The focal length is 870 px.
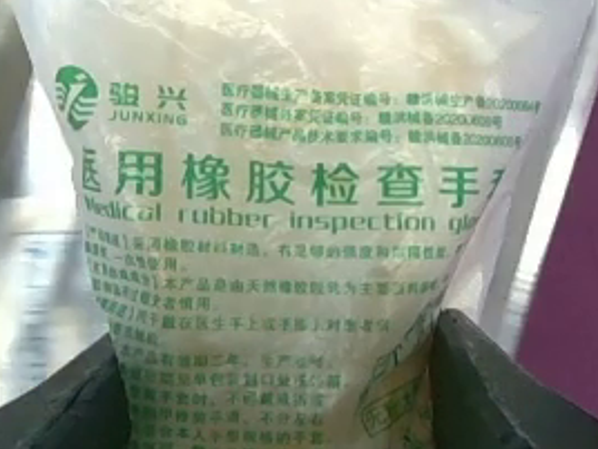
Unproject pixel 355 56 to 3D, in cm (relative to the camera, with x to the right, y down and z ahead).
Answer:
(0.8, -2.2, 11.5)

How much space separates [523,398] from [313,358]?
0.102 feet

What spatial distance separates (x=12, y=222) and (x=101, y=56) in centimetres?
16.7

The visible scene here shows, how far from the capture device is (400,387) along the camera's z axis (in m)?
0.128

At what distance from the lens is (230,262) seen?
4.59 inches

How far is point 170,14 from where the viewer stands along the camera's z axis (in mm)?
111

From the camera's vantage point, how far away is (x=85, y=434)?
0.325 feet

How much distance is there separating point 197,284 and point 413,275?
0.030 m

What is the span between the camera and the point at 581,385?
0.269 metres

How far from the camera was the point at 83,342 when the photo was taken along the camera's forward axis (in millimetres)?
263

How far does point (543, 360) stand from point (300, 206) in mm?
176

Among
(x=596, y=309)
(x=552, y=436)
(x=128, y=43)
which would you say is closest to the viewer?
(x=552, y=436)

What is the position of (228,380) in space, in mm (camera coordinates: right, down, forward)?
(-9, 21, 120)

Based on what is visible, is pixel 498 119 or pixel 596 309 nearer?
pixel 498 119

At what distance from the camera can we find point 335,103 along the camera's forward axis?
11.4 centimetres

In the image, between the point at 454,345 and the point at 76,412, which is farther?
the point at 454,345

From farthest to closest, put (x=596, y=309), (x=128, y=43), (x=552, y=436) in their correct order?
(x=596, y=309), (x=128, y=43), (x=552, y=436)

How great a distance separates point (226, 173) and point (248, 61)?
15 mm

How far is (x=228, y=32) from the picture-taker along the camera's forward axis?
11.2 centimetres

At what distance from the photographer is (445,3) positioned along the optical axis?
11.8cm

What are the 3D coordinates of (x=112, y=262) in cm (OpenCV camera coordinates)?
(-2.5, 0.5, 11.8)

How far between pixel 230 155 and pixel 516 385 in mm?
46

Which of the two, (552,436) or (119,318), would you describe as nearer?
(552,436)
